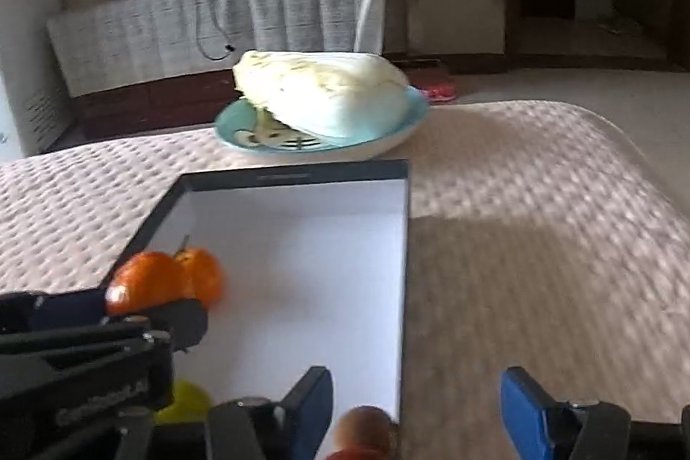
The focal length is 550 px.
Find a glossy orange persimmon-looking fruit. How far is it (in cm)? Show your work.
Pixel: (197, 259)
Opposite edges: (190, 248), (218, 300)
Apparent span = √((218 - 190)² + (300 - 248)²) = 59 px
Real span ≈ 3.5 cm
Depth = focal length × real span / apparent span = 550 × 3.5 / 59 = 32.6 cm
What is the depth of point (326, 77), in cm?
45.7
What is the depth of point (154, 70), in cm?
169.3
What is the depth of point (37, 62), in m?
1.594
